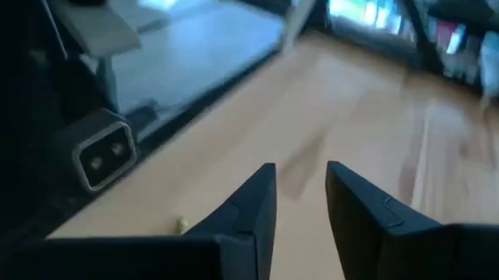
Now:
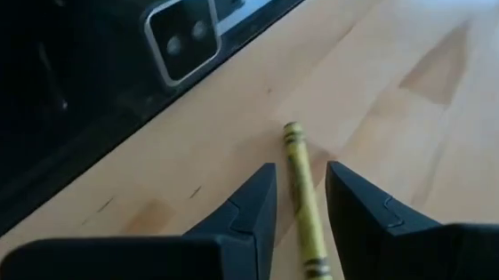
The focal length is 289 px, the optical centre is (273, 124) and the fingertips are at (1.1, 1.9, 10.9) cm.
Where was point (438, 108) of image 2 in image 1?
[293, 201]
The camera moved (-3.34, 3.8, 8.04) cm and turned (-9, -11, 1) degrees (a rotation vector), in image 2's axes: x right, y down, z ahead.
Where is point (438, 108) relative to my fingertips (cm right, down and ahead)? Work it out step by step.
Match in image 1: (293, 201)
Lens distortion: small
With the camera's turn undone = (293, 201) rotated by (9, 11, -1) degrees = (350, 155)
Shift in x = 350 - 438 = -88 px
Pixels from centre = 350 - 273 = 77 px
Depth = (focal length * move right - pixels from centre * move ahead) / shift = (289 * (-3.34) - 77 * 8.04) / (-88) = (-965.26 - 619.08) / (-88) = -1584.34 / (-88) = 18.0 cm
Right of the camera = (x - centre x) * depth / focal length = (438 - 273) * 18.0 / 289 = 10.3 cm
Down from the camera = (y - centre y) * depth / focal length = (108 - 124) * 18.0 / 289 = -1.0 cm
Offset = (right, down, depth) - fingertips = (10.3, -1.0, 18.0) - (1.1, 1.9, 10.9) = (9.2, -2.9, 7.1) cm
Is that point where the fingertips would close? no
